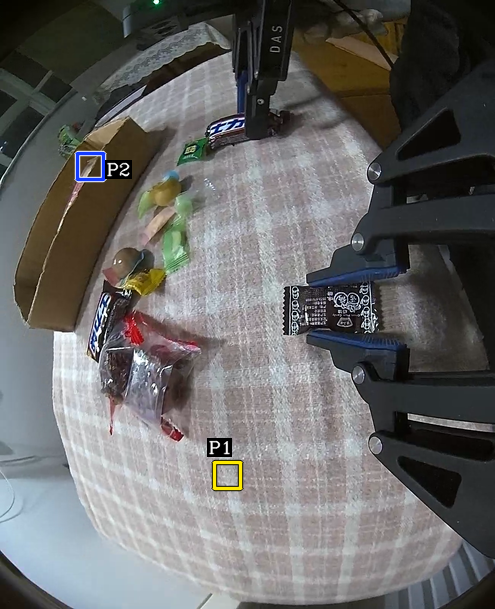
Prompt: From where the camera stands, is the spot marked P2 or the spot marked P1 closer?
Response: the spot marked P1

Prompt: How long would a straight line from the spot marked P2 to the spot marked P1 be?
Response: 354mm

